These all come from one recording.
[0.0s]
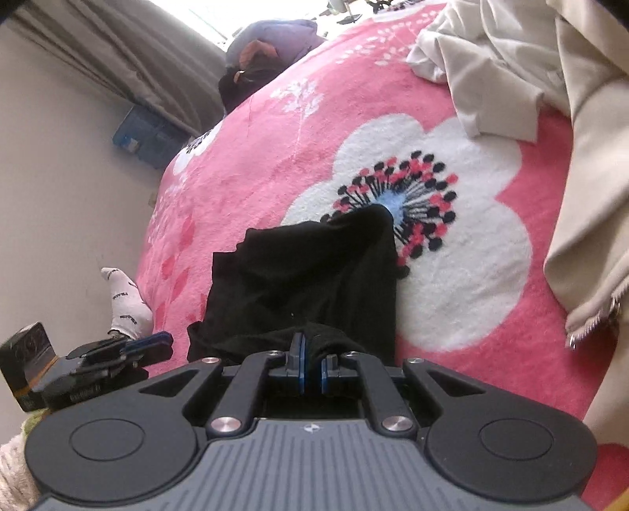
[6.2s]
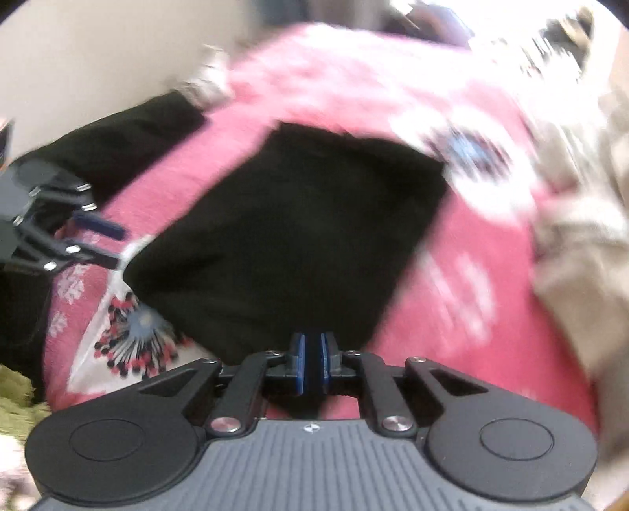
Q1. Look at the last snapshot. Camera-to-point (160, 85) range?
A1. 98 centimetres

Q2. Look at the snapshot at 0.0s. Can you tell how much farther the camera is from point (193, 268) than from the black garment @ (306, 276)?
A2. 18 centimetres

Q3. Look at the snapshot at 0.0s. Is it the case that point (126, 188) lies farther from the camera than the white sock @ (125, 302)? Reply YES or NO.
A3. YES

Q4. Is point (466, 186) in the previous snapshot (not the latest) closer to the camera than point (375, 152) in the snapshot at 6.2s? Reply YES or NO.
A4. YES

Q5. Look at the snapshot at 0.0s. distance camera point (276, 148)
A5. 38 centimetres

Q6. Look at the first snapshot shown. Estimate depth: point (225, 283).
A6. 31 centimetres

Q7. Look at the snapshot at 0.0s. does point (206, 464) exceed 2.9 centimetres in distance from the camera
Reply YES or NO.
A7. YES

